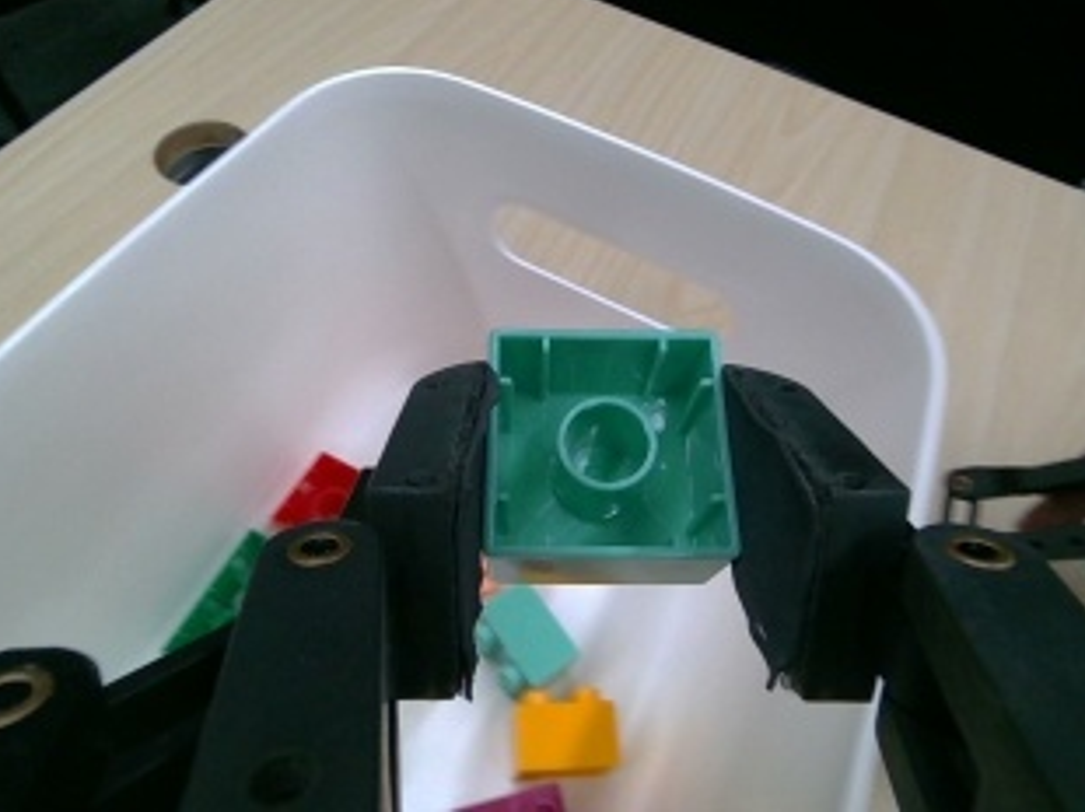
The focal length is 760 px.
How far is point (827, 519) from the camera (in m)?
0.07
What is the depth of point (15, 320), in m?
0.33
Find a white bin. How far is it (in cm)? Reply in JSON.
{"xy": [40, 523], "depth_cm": 18.2}
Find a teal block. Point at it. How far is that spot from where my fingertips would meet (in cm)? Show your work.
Where the fingertips would meet: at (607, 442), depth ≈ 11.4 cm
Teal block: at (523, 645), depth ≈ 24.4 cm
Forward = object depth - fingertip depth = 24.4 - 11.4 = 13.0 cm
Right of the fingertips ≈ -1.6 cm
Down from the fingertips ≈ 7.4 cm
Straight-line distance = sqrt(forward^2 + right^2 + down^2) = sqrt(13.0^2 + (-1.6)^2 + 7.4^2) = 15.0 cm
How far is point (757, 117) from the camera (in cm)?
45.3
